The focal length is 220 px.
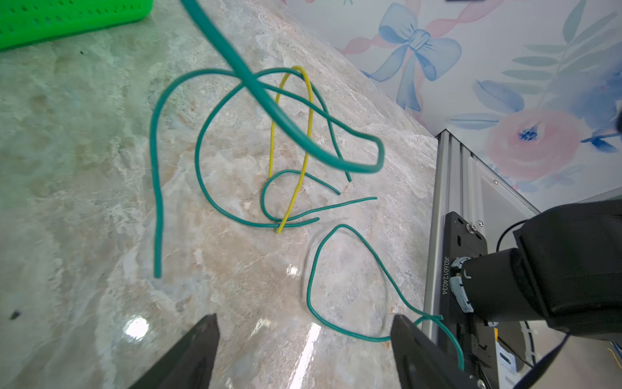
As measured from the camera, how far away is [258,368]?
5.64 inches

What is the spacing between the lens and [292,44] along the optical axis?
334mm

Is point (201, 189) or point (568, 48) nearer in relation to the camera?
point (201, 189)

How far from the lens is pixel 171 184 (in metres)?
0.17

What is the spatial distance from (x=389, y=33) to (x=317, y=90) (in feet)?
0.64

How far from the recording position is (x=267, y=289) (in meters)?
0.17

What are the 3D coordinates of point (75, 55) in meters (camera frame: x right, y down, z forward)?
(-0.193, -0.107, 0.178)

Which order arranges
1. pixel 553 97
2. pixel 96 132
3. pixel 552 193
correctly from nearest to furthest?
pixel 96 132 < pixel 553 97 < pixel 552 193

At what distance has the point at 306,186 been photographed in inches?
8.96

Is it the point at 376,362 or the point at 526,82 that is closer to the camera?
the point at 376,362

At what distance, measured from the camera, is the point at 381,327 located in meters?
0.20

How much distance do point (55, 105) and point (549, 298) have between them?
39.9cm

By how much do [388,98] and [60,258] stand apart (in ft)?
1.43

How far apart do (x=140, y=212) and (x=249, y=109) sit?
14.1 centimetres

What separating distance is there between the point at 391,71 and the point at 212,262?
1.413ft

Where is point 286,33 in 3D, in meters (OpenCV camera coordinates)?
(-0.039, -0.231, 0.341)

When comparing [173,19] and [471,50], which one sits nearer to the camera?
[173,19]

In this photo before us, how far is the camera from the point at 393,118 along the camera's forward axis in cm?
37.3

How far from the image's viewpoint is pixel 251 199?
0.19 metres

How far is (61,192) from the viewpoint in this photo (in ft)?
0.45

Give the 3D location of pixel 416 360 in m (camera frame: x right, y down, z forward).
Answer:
(0.035, 0.052, 0.074)

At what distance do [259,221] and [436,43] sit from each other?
397mm

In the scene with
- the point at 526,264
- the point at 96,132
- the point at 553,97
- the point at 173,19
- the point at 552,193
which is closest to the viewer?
the point at 96,132
